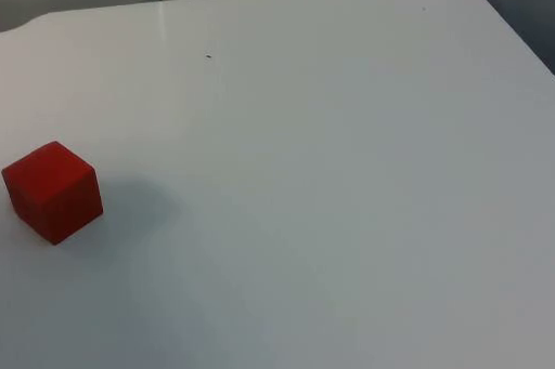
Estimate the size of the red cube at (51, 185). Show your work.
True span ≈ 6.7 cm
Edges: (30, 153), (80, 228)
Span in the image = √((80 − 30)² + (228 − 153)²) = 90 px
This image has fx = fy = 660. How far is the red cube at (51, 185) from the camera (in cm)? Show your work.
Distance = focal length × true span ÷ span in the image = 660 × 6.7 ÷ 90 = 49.1 cm
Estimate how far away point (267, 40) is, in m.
0.69
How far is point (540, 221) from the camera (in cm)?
52.2
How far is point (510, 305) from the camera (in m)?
0.47
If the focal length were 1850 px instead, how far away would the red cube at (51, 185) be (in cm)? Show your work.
Distance = focal length × true span ÷ span in the image = 1850 × 6.7 ÷ 90 = 137.7 cm
